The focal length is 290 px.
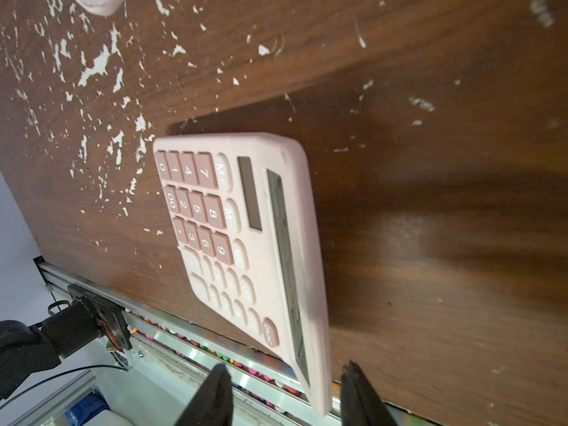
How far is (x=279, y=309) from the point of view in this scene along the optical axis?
14.6cm

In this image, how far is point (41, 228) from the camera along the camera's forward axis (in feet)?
1.694

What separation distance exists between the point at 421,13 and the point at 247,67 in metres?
0.078

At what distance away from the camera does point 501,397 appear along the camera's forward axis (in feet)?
0.406

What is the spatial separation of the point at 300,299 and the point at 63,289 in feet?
2.128

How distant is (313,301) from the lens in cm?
10.5

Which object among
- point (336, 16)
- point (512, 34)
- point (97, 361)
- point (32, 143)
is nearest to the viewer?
point (512, 34)

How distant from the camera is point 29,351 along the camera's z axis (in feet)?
1.221

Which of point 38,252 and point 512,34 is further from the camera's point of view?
point 38,252

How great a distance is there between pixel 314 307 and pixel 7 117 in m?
0.523

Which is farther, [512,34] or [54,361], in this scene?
[54,361]

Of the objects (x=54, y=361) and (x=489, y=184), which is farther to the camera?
(x=54, y=361)

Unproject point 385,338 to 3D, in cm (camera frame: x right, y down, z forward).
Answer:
(5.3, 6.1, 14.9)

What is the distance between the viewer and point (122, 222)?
295 millimetres

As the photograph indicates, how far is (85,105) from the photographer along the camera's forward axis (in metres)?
0.254

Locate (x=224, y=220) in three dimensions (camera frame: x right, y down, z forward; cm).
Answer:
(-3.2, 0.4, 15.6)

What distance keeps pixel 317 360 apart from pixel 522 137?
102mm

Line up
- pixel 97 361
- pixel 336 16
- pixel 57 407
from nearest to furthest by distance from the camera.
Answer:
pixel 336 16, pixel 97 361, pixel 57 407

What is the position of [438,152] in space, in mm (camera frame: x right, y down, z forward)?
(56, -20, 106)

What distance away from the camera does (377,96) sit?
11.2cm

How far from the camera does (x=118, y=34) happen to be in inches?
7.55

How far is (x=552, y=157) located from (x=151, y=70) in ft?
0.668
